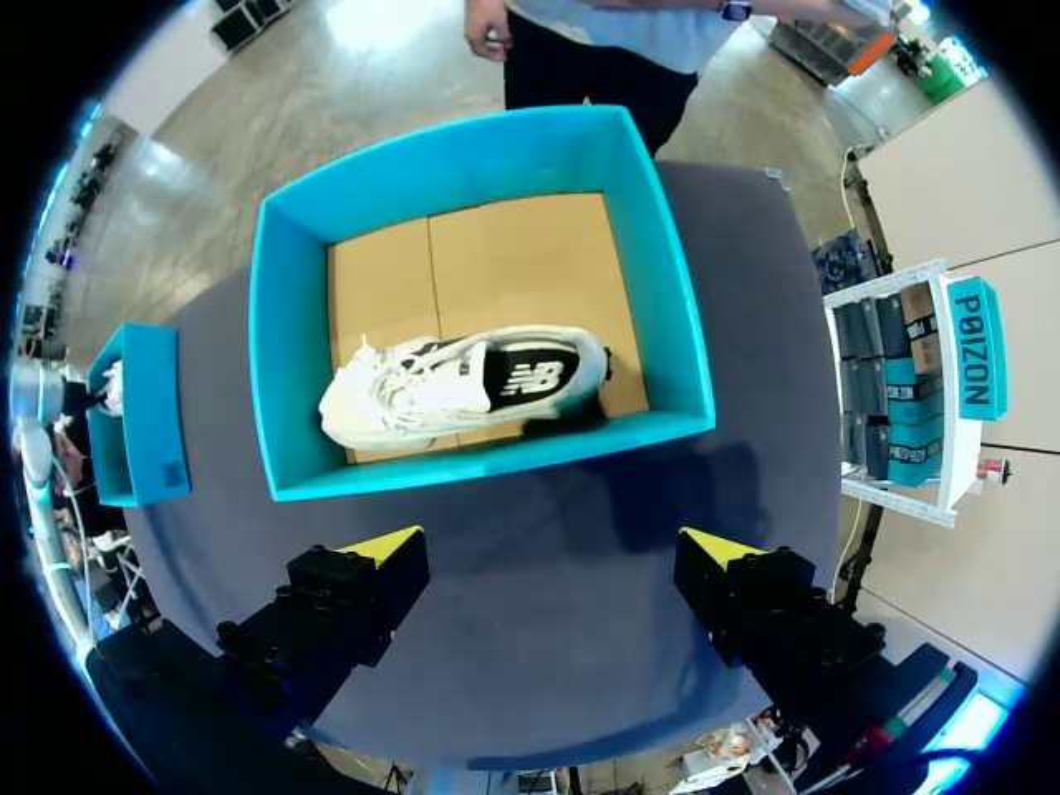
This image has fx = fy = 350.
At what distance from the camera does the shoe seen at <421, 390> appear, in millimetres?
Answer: 268 mm.
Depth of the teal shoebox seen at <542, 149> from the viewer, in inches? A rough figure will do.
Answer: 11 in.
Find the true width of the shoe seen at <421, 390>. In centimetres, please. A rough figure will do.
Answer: 7 cm.
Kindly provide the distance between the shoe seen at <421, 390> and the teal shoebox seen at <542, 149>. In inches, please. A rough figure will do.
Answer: 10 in.
